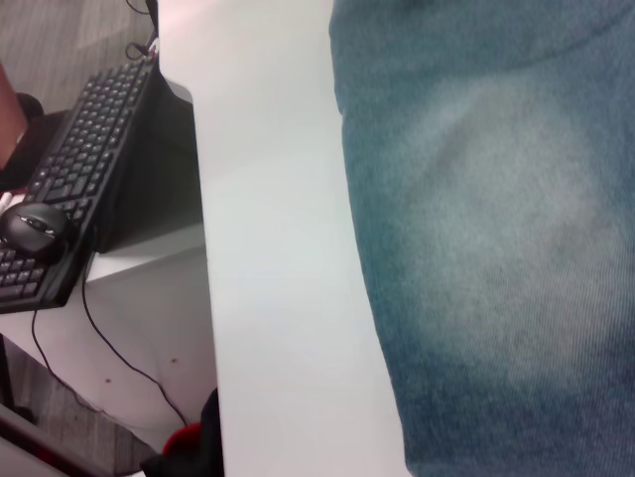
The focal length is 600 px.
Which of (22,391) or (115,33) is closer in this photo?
(22,391)

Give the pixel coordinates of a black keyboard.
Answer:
(74, 183)

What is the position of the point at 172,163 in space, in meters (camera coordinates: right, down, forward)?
(-0.187, -0.095, 0.745)

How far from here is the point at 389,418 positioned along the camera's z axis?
0.22m

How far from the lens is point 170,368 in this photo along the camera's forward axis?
2.650ft

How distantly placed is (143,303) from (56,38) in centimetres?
220.8

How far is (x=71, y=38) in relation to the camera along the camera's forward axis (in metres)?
2.44

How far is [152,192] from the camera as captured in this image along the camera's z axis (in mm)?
719

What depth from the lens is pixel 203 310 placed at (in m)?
0.72

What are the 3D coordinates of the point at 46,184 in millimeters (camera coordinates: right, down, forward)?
(-325, -65, 711)

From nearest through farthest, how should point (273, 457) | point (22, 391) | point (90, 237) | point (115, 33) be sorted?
point (273, 457) < point (90, 237) < point (22, 391) < point (115, 33)

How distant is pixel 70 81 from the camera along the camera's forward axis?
85.92 inches

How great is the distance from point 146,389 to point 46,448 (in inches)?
7.53

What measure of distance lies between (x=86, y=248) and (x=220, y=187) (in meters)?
0.38

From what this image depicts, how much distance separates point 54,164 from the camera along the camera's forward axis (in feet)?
2.40

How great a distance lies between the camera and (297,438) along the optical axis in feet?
0.74

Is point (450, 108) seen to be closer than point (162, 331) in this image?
Yes

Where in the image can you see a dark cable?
[122, 359]

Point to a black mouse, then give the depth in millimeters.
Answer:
(35, 229), 659 millimeters

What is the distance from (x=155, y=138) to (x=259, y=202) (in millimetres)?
470
